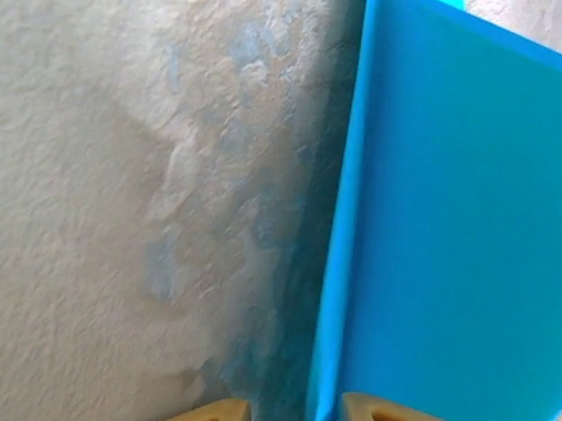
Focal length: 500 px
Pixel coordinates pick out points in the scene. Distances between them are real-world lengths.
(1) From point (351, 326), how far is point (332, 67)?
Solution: I get 2.1 inches.
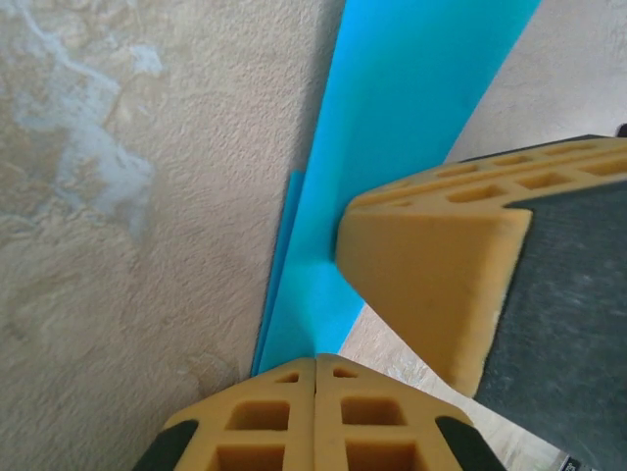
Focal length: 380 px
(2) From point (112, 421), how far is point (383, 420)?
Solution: I get 1.9 inches.
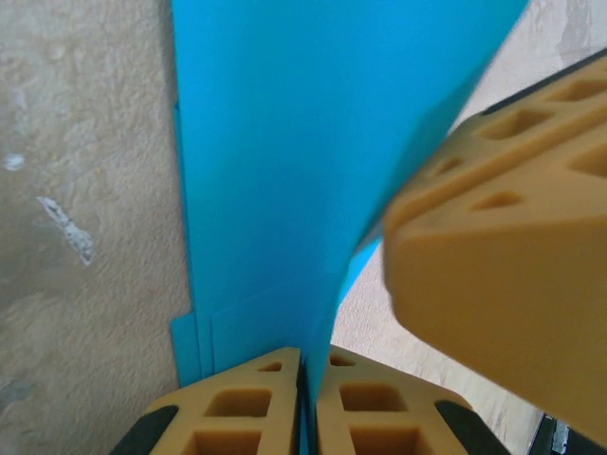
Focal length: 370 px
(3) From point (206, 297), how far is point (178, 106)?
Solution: I get 1.5 inches.
